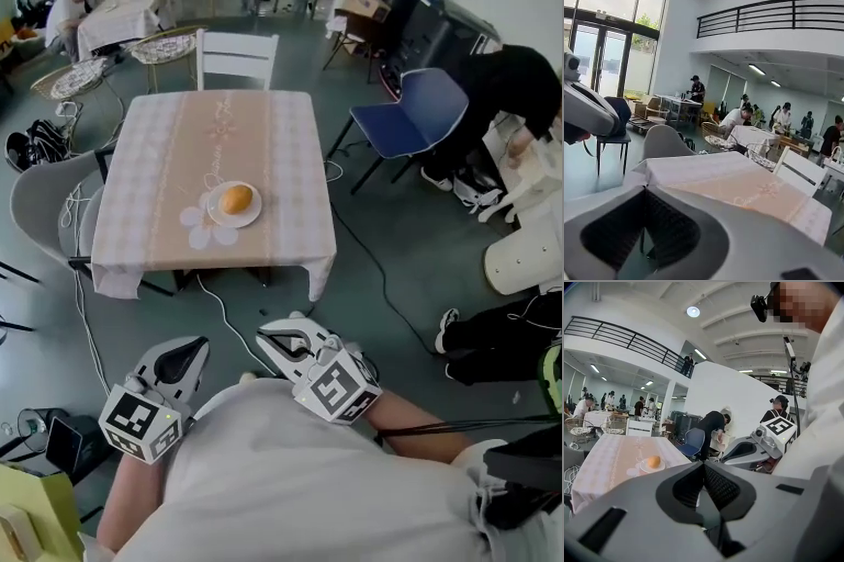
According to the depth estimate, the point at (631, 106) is 10.7 feet from the camera.
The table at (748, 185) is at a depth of 2.4 feet.
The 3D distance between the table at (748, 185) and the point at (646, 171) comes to 1.6 feet.
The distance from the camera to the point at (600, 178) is 4.3 feet.
